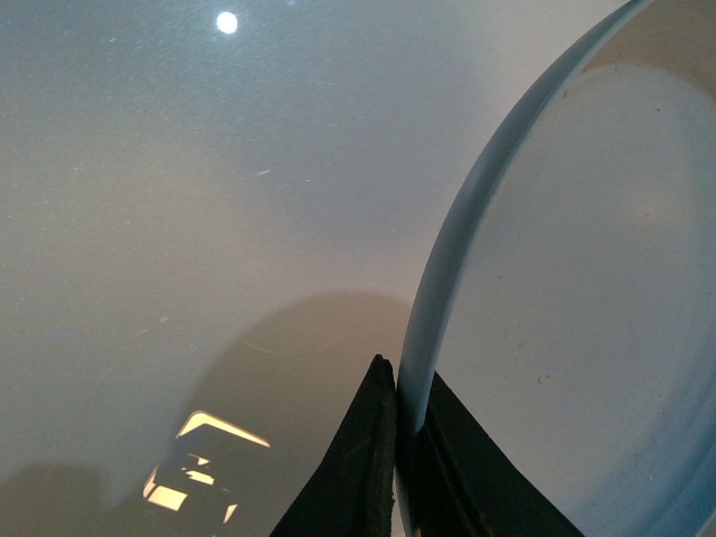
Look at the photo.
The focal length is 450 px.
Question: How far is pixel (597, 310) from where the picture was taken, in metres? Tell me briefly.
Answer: The estimated depth of pixel (597, 310) from the camera is 0.143 metres.

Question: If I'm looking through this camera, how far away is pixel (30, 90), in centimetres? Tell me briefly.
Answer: Pixel (30, 90) lies at roughly 21.3 centimetres from the camera.

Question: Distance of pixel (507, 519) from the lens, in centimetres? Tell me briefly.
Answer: The depth of pixel (507, 519) is 6.0 centimetres.

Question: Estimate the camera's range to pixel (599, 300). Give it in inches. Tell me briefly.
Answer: Along the camera's viewing axis, pixel (599, 300) is 5.6 inches out.

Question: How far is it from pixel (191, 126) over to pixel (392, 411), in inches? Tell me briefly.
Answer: The distance from pixel (191, 126) to pixel (392, 411) is 8.5 inches.

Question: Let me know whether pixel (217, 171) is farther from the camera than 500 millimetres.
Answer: No.

